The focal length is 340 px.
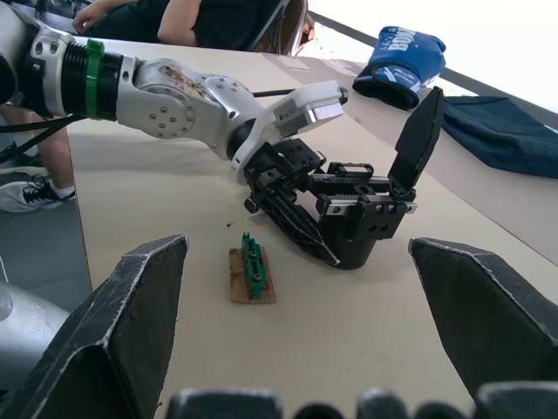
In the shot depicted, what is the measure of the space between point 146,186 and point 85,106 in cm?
7.8

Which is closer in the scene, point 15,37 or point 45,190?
point 15,37

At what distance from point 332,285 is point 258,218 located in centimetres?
8.6

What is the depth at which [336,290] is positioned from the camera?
0.247 meters

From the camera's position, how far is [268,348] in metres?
0.199

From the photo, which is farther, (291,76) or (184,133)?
(291,76)

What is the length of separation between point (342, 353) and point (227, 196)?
0.540 feet

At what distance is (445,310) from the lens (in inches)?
3.45

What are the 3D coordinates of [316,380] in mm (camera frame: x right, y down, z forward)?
(19, 95, 190)

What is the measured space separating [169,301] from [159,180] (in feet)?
0.788

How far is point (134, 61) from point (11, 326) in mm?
265

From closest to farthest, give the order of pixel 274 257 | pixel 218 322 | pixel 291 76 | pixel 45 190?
pixel 218 322, pixel 274 257, pixel 291 76, pixel 45 190

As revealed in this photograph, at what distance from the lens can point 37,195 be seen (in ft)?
4.013

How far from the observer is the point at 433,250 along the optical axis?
91 mm

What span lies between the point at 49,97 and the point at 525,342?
12.61 inches

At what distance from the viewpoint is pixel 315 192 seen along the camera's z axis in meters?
0.246

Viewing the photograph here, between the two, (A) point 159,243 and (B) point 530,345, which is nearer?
(B) point 530,345

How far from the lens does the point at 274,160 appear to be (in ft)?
0.857

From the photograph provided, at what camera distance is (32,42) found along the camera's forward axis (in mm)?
254

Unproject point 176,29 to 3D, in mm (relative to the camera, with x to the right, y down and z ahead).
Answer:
(-314, -531, 1010)

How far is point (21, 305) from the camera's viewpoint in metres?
0.336

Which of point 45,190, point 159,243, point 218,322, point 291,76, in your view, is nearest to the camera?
point 159,243

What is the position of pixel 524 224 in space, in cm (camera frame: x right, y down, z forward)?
(27.3, 1.9, 38.5)
